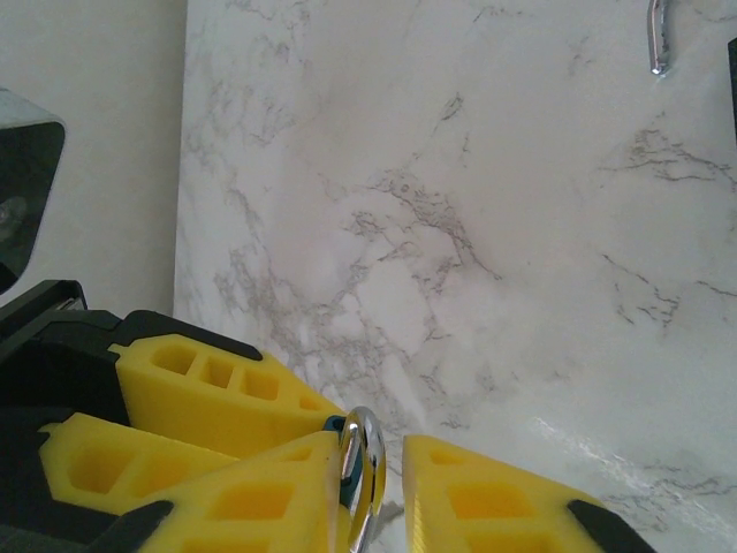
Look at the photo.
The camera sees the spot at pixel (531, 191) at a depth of 168 mm.
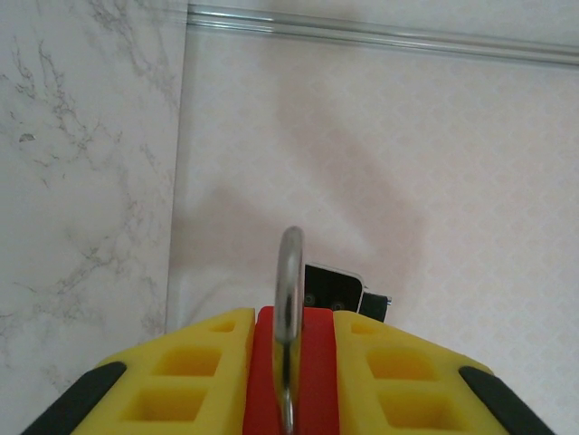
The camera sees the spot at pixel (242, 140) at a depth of 704 mm.
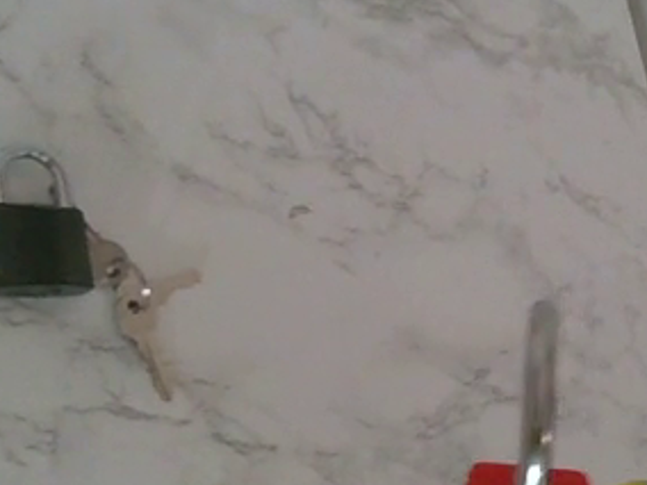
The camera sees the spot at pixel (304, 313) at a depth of 379 mm.
